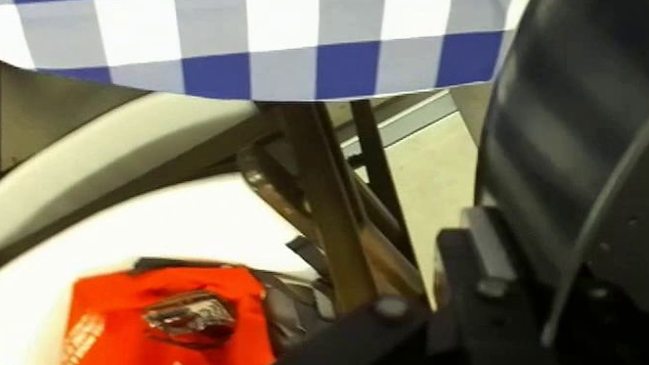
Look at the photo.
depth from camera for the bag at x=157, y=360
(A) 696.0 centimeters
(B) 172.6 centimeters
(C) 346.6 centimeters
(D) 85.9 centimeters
D
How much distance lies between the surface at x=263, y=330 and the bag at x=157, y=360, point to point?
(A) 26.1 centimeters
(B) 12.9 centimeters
B
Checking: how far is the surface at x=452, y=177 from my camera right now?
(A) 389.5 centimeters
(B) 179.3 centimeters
B
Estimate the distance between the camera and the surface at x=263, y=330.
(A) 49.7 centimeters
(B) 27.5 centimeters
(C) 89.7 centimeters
C
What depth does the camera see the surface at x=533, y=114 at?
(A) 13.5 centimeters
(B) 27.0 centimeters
A
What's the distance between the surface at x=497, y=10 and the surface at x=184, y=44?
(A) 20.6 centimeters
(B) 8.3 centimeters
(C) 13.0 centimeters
A
